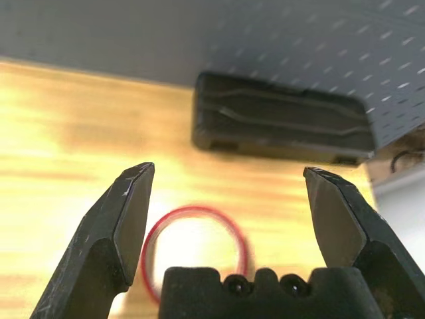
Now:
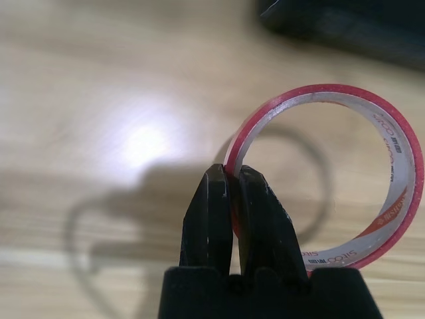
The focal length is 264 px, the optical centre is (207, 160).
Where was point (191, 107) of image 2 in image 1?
[159, 206]
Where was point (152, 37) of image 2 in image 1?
[128, 160]
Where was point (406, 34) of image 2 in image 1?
[300, 138]
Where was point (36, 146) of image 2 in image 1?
[41, 249]
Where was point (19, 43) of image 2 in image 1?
[34, 175]
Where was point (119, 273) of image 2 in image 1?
out of view
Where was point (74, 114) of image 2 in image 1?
[71, 221]
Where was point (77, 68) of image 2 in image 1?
[74, 187]
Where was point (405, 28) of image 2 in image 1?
[298, 134]
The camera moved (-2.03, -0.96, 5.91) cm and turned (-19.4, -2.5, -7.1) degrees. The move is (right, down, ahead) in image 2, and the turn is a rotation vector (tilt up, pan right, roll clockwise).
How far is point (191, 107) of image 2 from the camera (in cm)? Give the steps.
In image 1: (159, 206)
Lens distortion: small
Without the rotation = (159, 206) rotated by (19.4, 2.5, 7.1) degrees = (171, 110)
Disparity in x = 171 − 191 = -20 px
Pixels from centre = 171 − 207 = -36 px
Depth = (focal length × move right − pixels from centre × move ahead) ÷ disparity = (264 × (-2.03) − (-36) × 5.91) ÷ (-20) = (-535.92 − (-212.76)) ÷ (-20) = -323.16 ÷ (-20) = 16.2 cm
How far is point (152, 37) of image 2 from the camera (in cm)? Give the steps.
In image 1: (128, 160)
Lens distortion: small
Without the rotation = (128, 160) rotated by (19.4, 2.5, 7.1) degrees = (142, 58)
Disparity in y = 58 − 37 = 21 px
Pixels from centre = 58 − 160 = -102 px
Depth = (focal length × move down − pixels from centre × move ahead) ÷ disparity = (264 × (-0.96) − (-102) × 5.91) ÷ 21 = (-253.44 − (-602.82)) ÷ 21 = 349.38 ÷ 21 = 16.6 cm
